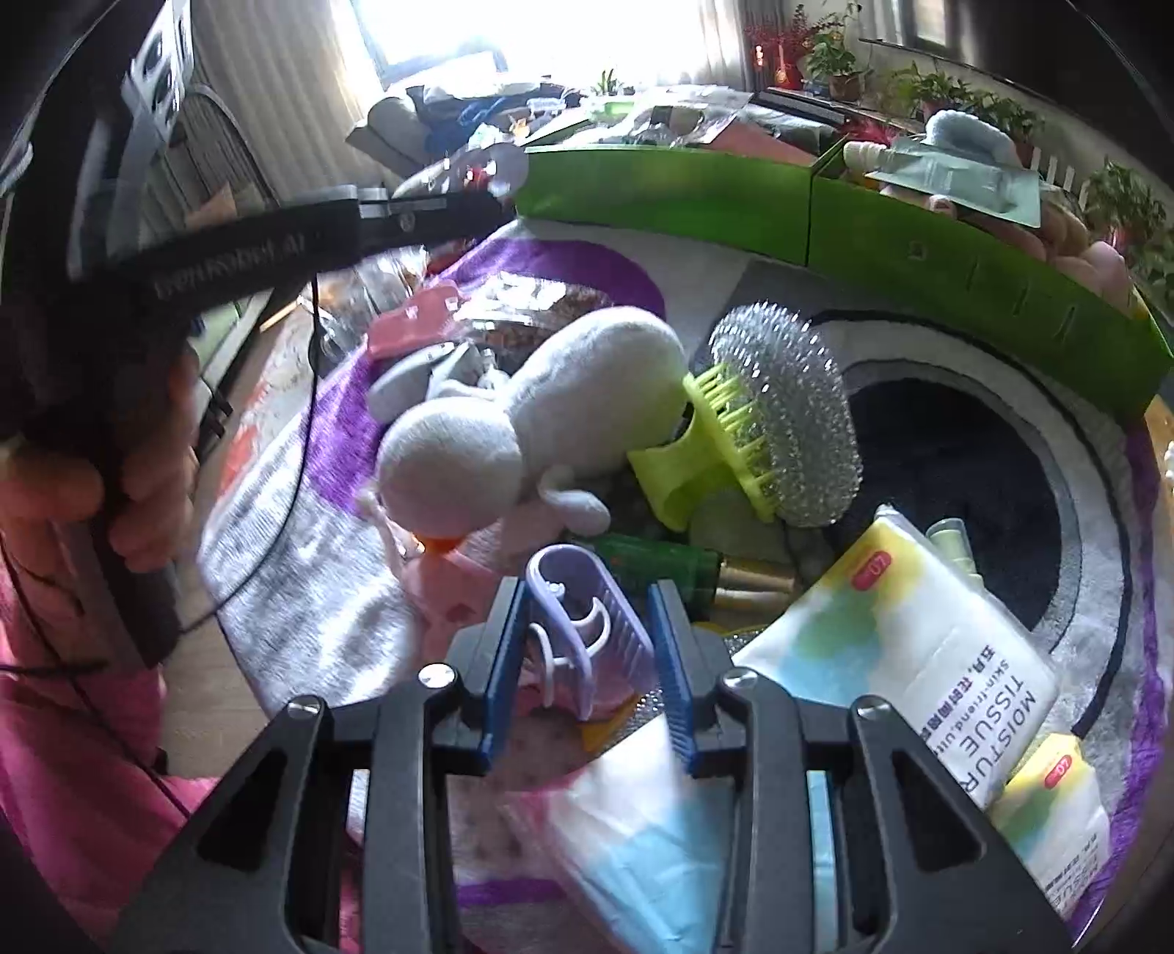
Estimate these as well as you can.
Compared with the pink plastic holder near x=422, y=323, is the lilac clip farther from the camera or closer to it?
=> closer
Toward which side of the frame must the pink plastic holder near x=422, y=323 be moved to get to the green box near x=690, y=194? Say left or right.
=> right
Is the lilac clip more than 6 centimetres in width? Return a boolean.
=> false
